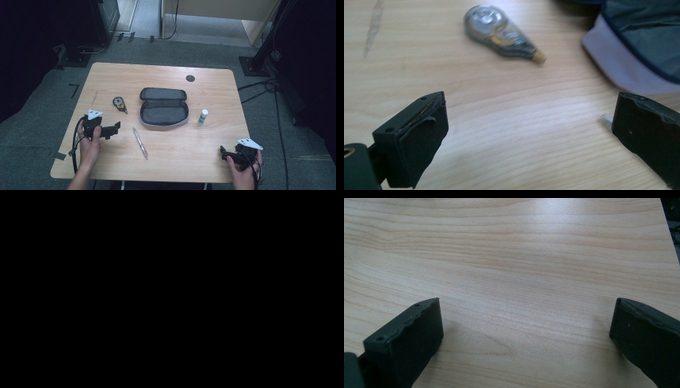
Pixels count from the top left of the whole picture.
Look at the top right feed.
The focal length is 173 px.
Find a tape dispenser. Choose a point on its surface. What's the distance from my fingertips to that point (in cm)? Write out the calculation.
Where the fingertips would meet: pixel (527, 98), depth ≈ 11.2 cm
Tape dispenser: pixel (502, 33), depth ≈ 18.4 cm
Ahead = object depth - fingertip depth = 18.4 - 11.2 = 7.2 cm
Right of the fingertips ≈ -2.0 cm
Down from the fingertips ≈ -6.8 cm
Total distance = sqrt(ahead^2 + right^2 + down^2) = sqrt(7.2^2 + (-2.0)^2 + (-6.8)^2) = 10.1 cm
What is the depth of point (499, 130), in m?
0.15
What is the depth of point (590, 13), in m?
0.25
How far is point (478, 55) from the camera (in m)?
0.18
